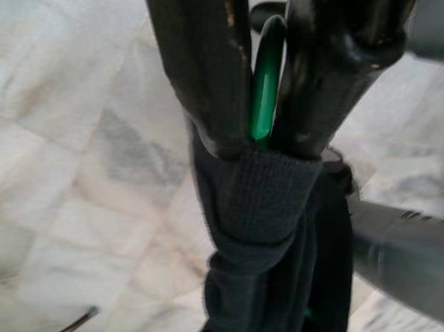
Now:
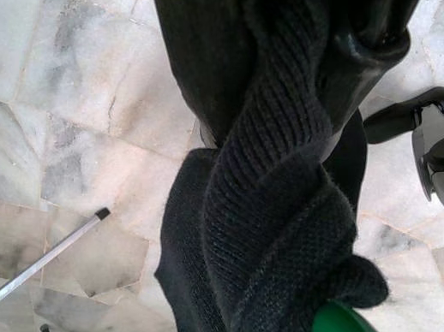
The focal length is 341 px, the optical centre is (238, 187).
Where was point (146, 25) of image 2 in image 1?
[57, 9]
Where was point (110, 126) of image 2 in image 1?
[2, 106]
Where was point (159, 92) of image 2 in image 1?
[65, 81]
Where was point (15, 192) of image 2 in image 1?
out of view
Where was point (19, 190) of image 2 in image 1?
out of view
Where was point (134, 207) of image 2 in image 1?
[21, 196]
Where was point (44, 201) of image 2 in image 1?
out of view
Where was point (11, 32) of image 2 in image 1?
out of view
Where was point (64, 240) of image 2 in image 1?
out of view
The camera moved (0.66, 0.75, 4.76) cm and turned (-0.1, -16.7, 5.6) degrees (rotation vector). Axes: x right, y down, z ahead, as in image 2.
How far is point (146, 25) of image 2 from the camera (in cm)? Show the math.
Same point in image 1: (57, 9)
Lens distortion: small
Corrected for the turn = (57, 9) rotated by (0.1, 16.7, -5.6) degrees = (156, 39)
Disparity in y = 39 - 25 = 14 px
Pixels from centre = 39 - 187 = -148 px
Depth = (focal length · move down - pixels from centre · move ahead) / disparity = (341 · 0.75 - (-148) · 4.76) / 14 = (255.75 - (-704.48)) / 14 = 960.23 / 14 = 68.6 cm
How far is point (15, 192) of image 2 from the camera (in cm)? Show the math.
Same point in image 1: out of view, so can't triangulate
Depth by eye ≈ 88.3 cm
